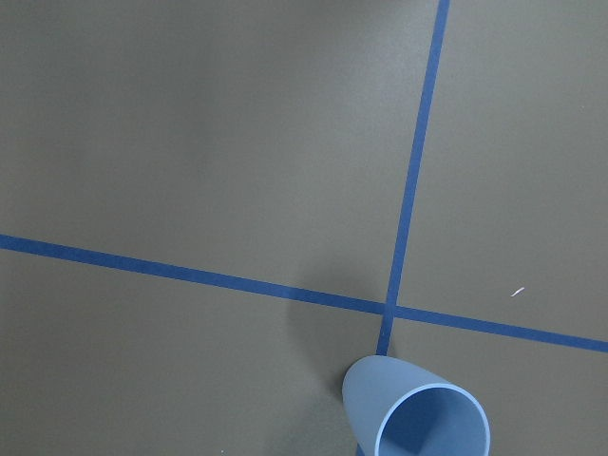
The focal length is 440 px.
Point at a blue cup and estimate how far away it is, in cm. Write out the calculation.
Location: (416, 427)
Endpoints: (344, 405), (480, 405)
Size in the image = 480 - 344 = 136 px
Real size: about 9.7 cm
Depth = focal length * real size / size in the image = 440 * 9.7 / 136 = 31.4 cm
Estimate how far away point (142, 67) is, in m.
0.334
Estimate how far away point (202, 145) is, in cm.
34.3
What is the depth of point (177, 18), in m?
0.339
